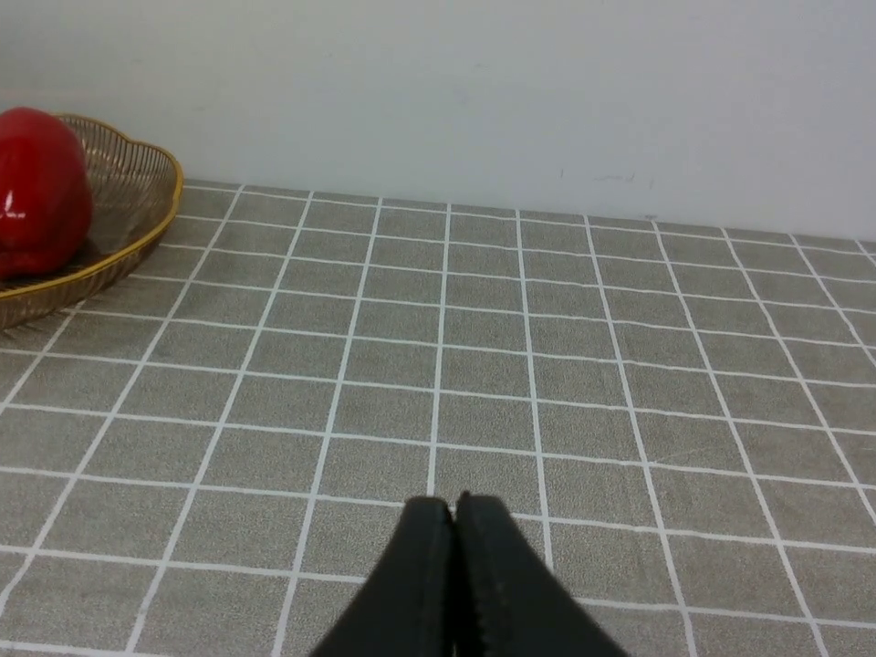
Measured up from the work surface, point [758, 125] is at three inches.
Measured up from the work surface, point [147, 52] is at three inches.
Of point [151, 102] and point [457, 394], point [151, 102] is higher.
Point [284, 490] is zero inches above the work surface.
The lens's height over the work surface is nine inches.
